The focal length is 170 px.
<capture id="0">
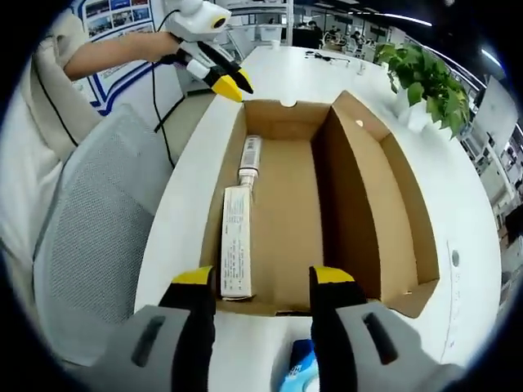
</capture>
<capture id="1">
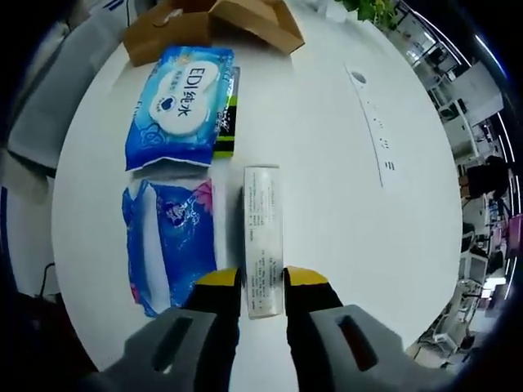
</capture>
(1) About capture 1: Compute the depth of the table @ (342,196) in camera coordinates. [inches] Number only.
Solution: 8.1
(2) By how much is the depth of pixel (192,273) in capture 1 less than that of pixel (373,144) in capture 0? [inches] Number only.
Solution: 6.2
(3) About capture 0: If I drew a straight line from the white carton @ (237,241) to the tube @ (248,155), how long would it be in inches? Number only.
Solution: 5.9
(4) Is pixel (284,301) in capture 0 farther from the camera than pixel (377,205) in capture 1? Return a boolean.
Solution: False
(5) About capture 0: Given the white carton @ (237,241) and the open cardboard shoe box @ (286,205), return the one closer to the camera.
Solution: white carton
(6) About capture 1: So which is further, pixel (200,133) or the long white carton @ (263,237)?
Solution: pixel (200,133)
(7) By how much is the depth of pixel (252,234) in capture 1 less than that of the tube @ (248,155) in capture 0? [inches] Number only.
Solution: 5.8
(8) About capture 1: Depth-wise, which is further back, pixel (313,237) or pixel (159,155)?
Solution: pixel (313,237)
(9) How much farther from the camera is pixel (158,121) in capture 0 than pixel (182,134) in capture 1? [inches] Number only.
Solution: 59.3
